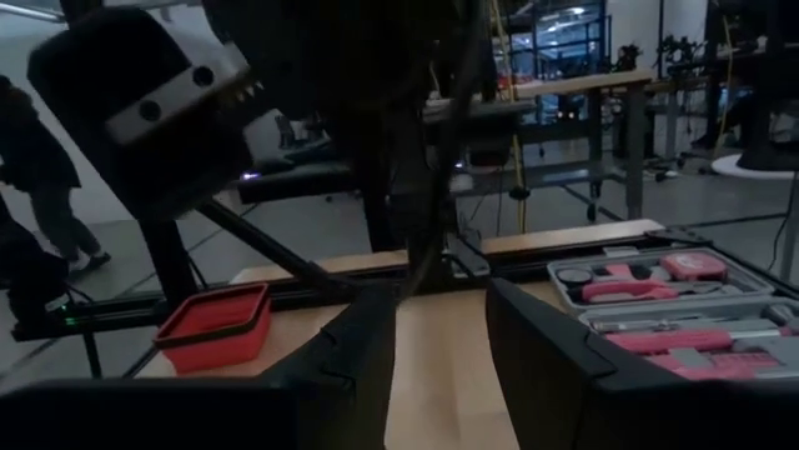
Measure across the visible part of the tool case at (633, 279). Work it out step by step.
Real size ≈ 20.4 cm
Edges: (557, 286), (746, 269)
Size in the image = √((746 - 557)² + (286 - 269)²) = 190 px
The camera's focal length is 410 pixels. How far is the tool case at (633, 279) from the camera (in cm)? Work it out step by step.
Depth = focal length · real size / size in the image = 410 · 20.4 / 190 = 44.0 cm
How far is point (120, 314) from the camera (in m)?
0.60
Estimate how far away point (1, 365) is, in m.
2.05
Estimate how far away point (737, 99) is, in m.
3.14
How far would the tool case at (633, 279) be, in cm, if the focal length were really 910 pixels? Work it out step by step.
Depth = focal length · real size / size in the image = 910 · 20.4 / 190 = 97.7 cm
